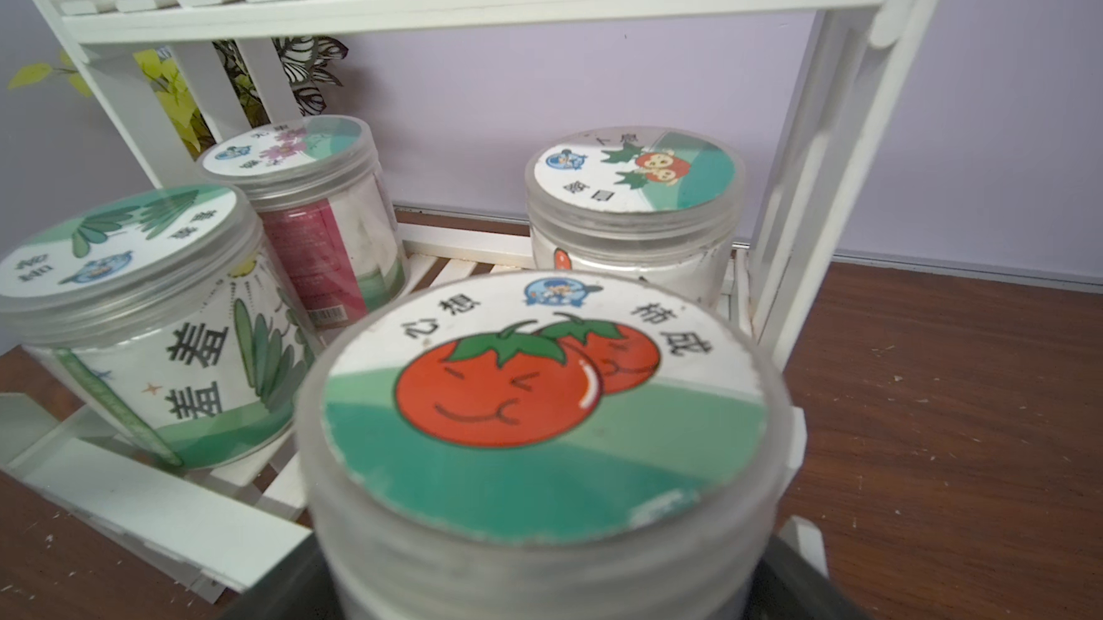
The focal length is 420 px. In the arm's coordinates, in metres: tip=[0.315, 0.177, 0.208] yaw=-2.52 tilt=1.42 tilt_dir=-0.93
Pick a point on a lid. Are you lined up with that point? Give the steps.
Lid: at (290, 161)
Spot straight below the gripper: (548, 548)
Gap right in the picture ~ -0.118 m
Gap up in the picture ~ 0.157 m
Picture right, in the arm's axes = (cos(yaw), sin(yaw)) = (cos(-2.52), sin(-2.52)) = (-0.813, -0.582)
Picture up, in the arm's axes = (-sin(yaw), cos(yaw)) = (0.582, -0.813)
Move = gap right * picture right + gap up * picture up = -0.118 * (-0.813, -0.582) + 0.157 * (0.582, -0.813) = (0.187, -0.059) m
New position = tip + move = (0.315, 0.177) + (0.187, -0.059) = (0.502, 0.118) m
Length of the move = sqrt(0.187**2 + (-0.059)**2) = 0.196 m
Lined up (within 0.02 m)? 0.196 >= 0.02, so no
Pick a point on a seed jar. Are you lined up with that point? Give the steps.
Seed jar: at (631, 192)
Spot straight below the gripper: (548, 548)
Gap right in the picture ~ 0.039 m
Gap up in the picture ~ 0.110 m
Picture right, in the arm's axes = (cos(yaw), sin(yaw)) = (cos(-2.52), sin(-2.52)) = (-0.813, -0.582)
Picture up, in the arm's axes = (-sin(yaw), cos(yaw)) = (0.582, -0.813)
Move = gap right * picture right + gap up * picture up = 0.039 * (-0.813, -0.582) + 0.110 * (0.582, -0.813) = (0.032, -0.112) m
New position = tip + move = (0.315, 0.177) + (0.032, -0.112) = (0.347, 0.065) m
Length of the move = sqrt(0.032**2 + (-0.112)**2) = 0.116 m
Lined up (within 0.02 m)? 0.116 >= 0.02, so no
